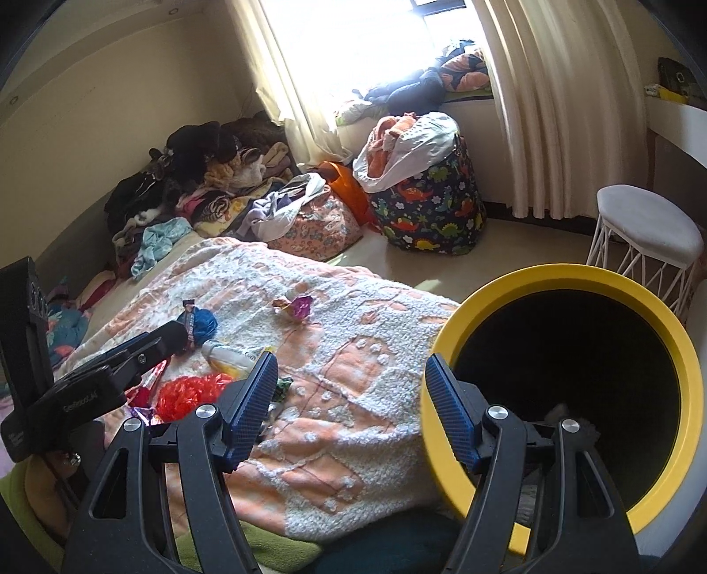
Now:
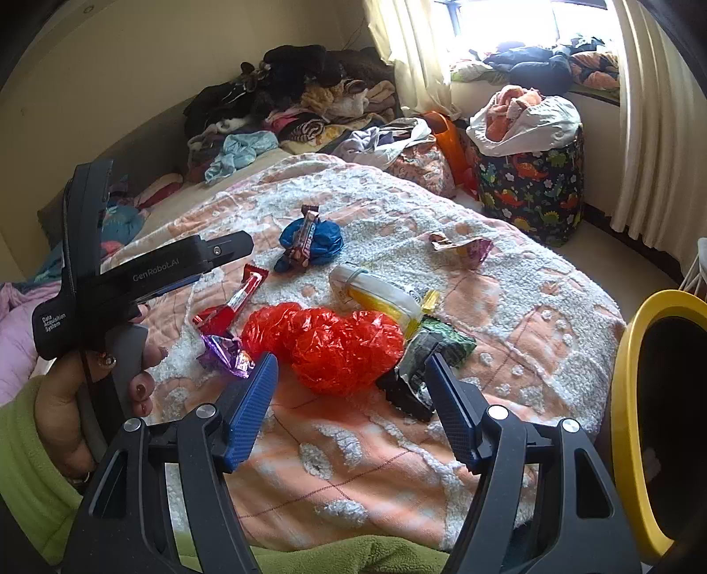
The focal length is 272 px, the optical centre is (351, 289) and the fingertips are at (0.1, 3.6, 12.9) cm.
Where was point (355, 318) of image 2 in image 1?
[206, 379]
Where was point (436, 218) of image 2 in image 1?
[284, 283]
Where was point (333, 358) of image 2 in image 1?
[190, 408]
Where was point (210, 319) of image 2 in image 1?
[133, 397]
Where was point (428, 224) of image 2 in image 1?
[277, 291]
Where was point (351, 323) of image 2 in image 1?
[203, 383]
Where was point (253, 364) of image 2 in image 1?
[162, 421]
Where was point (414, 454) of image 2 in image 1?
[251, 465]
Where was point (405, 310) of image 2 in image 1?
[242, 367]
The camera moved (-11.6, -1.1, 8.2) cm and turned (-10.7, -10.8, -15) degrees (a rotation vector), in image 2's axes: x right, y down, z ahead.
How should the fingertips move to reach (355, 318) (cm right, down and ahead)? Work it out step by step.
Match in image 1: (206, 379)
Lens distortion: too large to triangulate
Depth by eye ≈ 19.0 cm
Right of the camera = (x - centre x) * depth / focal length = (355 - 351) * 19.0 / 272 = 0.3 cm
Down from the camera = (y - centre y) * depth / focal length = (318 - 289) * 19.0 / 272 = 2.0 cm
Offset = (right, down, depth) - fingertips = (0.3, 2.0, 19.0) - (0.1, 3.6, 12.9) = (0.2, -1.6, 6.1) cm
Would closing now pinch that exact spot? no
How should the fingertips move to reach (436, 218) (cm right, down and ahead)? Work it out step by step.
Match in image 1: (284, 283)
Lens distortion: too large to triangulate
Depth by eye ≈ 31.9 cm
Right of the camera ≈ 10.6 cm
Down from the camera ≈ -8.9 cm
Offset = (right, down, depth) - fingertips = (10.6, -8.9, 31.9) - (0.1, 3.6, 12.9) = (10.5, -12.5, 19.0) cm
Would closing now pinch that exact spot? no
